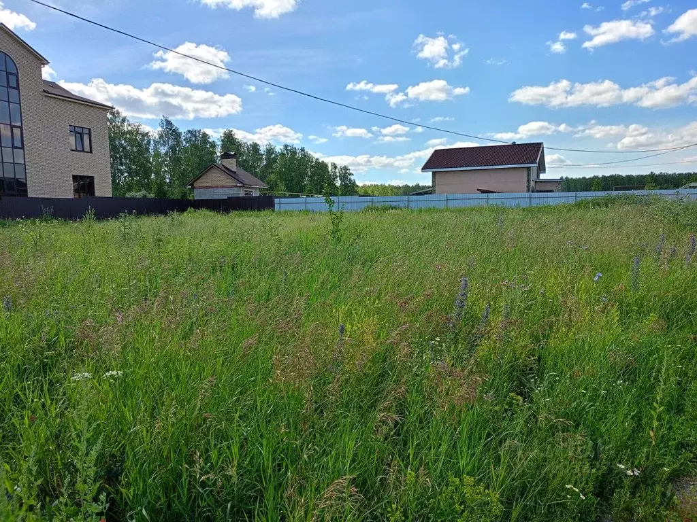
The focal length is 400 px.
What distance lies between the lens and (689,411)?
2496 mm

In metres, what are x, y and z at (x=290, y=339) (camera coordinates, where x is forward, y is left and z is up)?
(2.91, 0.42, -0.57)

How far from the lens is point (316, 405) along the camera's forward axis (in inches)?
87.3

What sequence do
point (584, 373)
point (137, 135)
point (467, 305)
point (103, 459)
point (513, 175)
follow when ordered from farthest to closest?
1. point (137, 135)
2. point (513, 175)
3. point (467, 305)
4. point (584, 373)
5. point (103, 459)

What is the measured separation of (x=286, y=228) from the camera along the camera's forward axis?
9.78 meters

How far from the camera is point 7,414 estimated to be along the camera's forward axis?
208 centimetres

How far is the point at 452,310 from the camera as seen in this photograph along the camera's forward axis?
3.77 m

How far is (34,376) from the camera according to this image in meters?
2.46

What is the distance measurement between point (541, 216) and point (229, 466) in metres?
11.5

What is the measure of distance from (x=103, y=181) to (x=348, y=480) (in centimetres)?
3298

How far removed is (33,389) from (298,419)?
1538mm

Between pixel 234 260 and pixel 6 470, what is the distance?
411cm

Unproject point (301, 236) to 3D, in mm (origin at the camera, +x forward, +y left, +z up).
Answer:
(7867, 917, 488)

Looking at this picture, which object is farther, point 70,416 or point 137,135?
point 137,135

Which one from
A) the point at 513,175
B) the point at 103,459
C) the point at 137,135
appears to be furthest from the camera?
the point at 137,135

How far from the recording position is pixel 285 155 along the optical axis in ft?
223

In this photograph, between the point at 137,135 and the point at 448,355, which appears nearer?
the point at 448,355

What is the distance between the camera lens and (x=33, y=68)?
24031mm

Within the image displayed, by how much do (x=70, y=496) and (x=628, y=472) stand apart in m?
2.56

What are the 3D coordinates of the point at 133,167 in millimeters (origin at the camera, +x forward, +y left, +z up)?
(53594, 28765, 12536)

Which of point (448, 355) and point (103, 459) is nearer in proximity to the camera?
point (103, 459)

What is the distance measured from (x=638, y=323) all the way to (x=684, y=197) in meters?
13.8

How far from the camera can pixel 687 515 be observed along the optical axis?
6.04 feet
